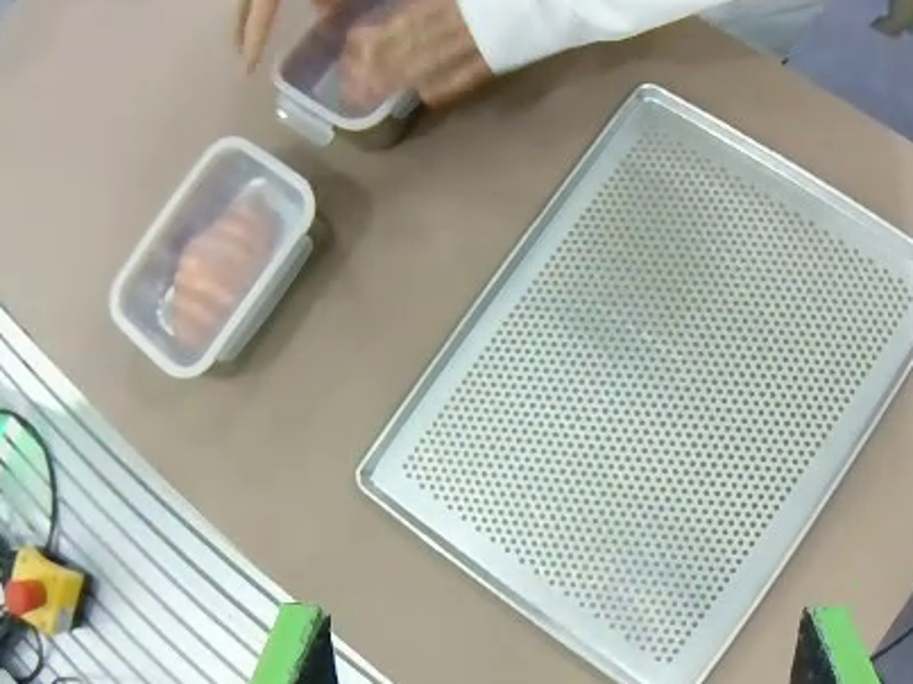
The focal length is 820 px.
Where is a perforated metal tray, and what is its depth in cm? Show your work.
Location: (626, 438)
Edges: (510, 603), (810, 175)
Apparent span = sqrt((810 - 510)^2 + (603 - 175)^2) = 523 px
True span ≈ 41.0 cm
Distance from the camera = focal length * true span / apparent span = 820 * 41.0 / 523 = 64.3 cm
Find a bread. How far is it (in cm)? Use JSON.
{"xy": [225, 259], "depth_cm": 65.8}
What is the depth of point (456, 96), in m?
0.629
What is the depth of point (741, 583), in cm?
58.5
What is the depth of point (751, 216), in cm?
63.4
